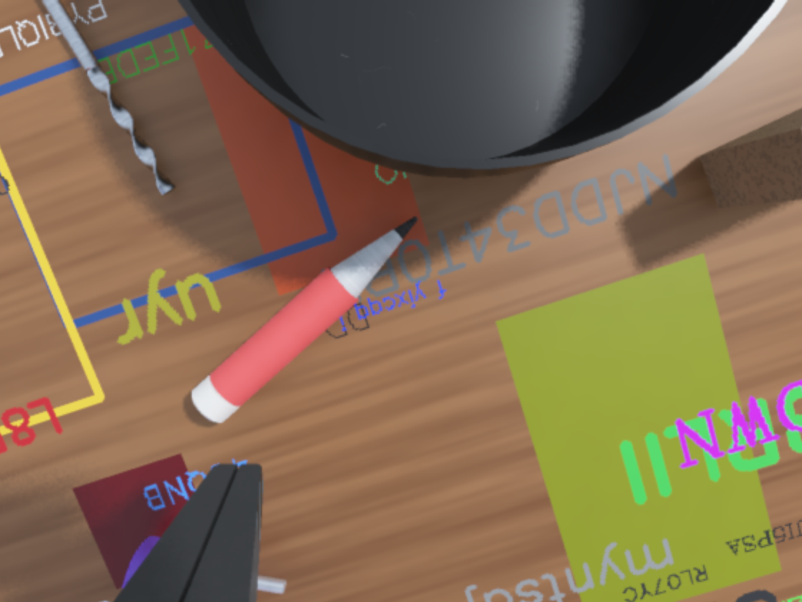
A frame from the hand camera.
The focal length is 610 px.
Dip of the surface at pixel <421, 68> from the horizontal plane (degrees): 0
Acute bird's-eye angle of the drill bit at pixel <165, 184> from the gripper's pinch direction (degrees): 60
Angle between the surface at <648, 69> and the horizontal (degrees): 80
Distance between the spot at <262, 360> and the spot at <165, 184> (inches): 2.4
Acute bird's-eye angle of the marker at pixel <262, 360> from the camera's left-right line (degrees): 41
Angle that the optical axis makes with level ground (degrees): 84
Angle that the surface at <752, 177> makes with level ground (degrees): 90
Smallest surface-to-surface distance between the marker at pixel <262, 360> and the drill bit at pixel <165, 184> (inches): 1.9
